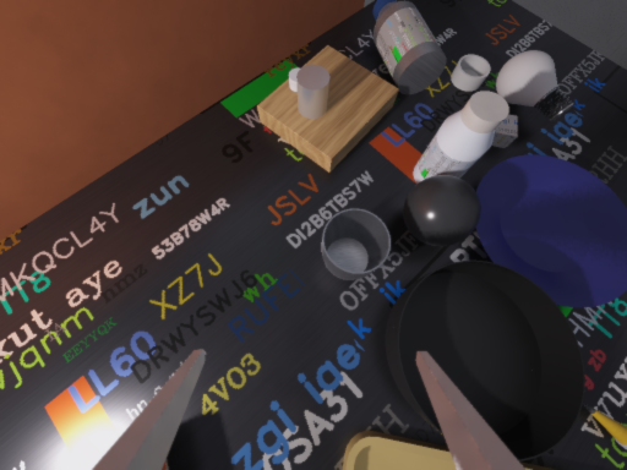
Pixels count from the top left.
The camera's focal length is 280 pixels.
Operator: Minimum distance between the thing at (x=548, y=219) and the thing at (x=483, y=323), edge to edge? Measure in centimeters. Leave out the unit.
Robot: 0.5
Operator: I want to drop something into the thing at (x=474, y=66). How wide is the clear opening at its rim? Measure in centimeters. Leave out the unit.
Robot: 3.3
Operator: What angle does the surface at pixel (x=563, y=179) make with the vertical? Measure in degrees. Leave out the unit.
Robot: 69
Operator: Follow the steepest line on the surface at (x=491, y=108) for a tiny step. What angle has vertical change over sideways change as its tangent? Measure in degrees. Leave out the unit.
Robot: 0
